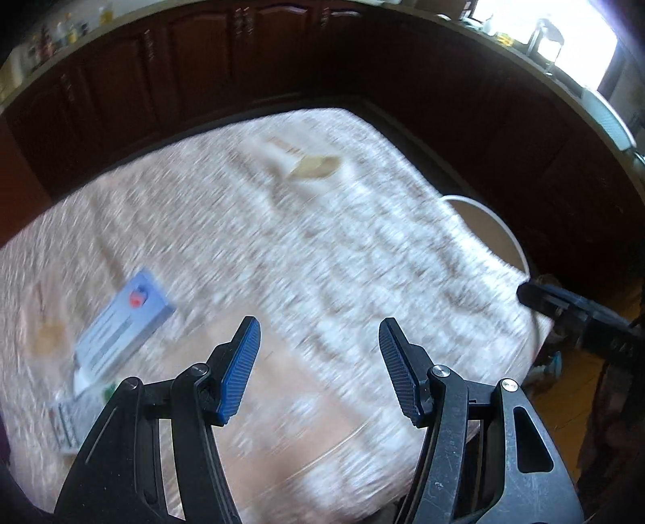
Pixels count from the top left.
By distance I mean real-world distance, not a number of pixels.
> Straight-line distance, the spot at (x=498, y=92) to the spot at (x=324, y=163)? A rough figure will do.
42 in
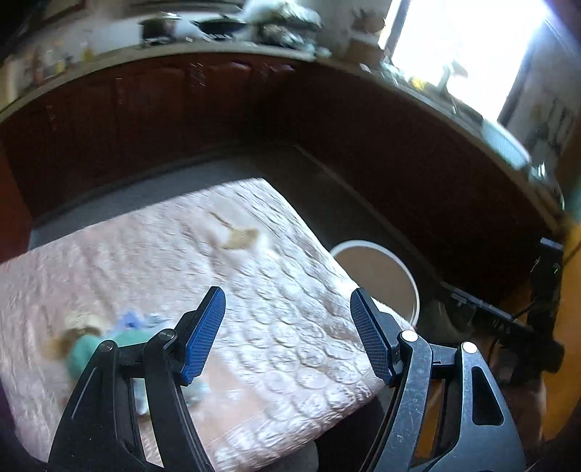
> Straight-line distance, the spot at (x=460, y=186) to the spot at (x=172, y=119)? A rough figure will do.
62 in
